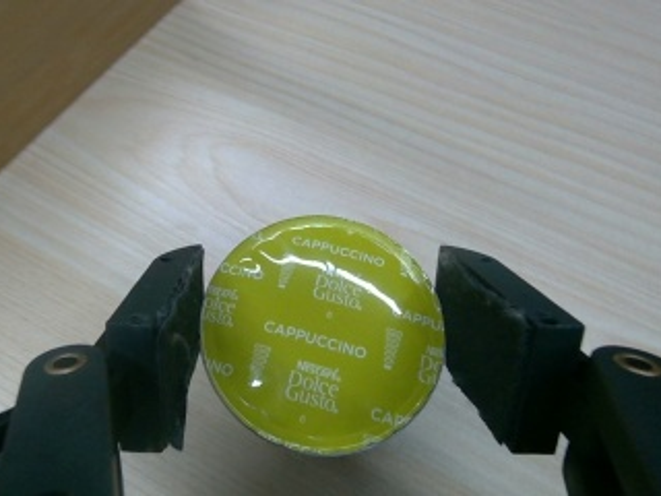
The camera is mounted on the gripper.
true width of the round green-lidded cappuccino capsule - 4.4 cm.
